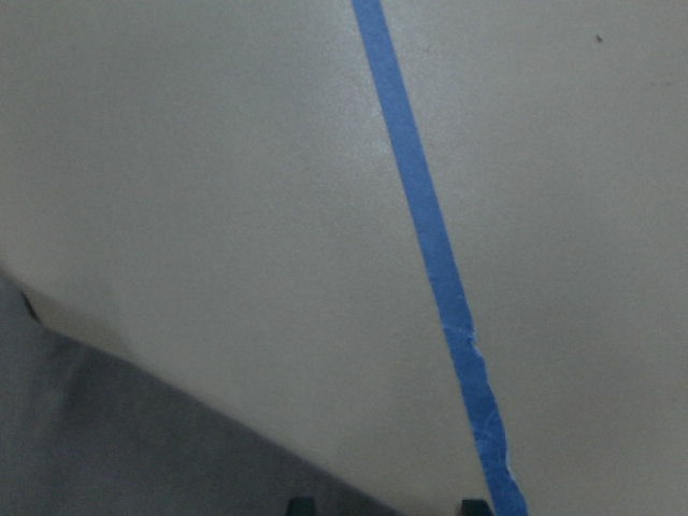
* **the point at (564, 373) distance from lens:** 6.4 inches.
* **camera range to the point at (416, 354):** 6.5 inches.
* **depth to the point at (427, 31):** 7.2 inches.
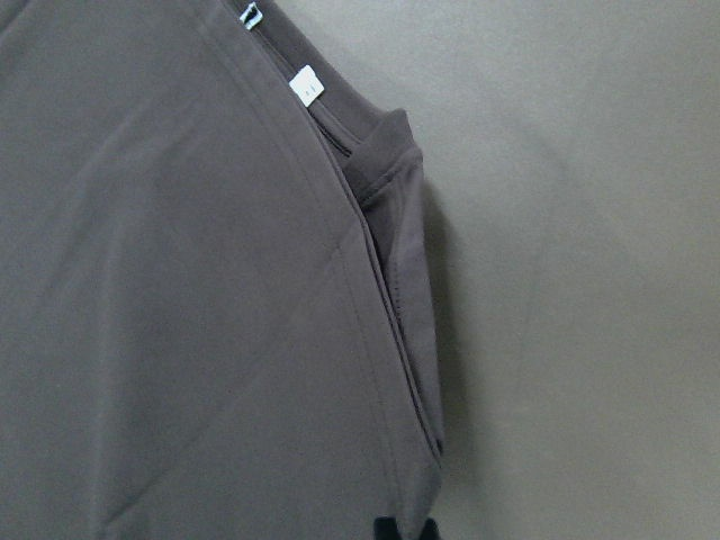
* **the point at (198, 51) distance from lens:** 10.4 inches.
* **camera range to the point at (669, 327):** 8.0 inches.
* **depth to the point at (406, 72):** 9.4 inches.
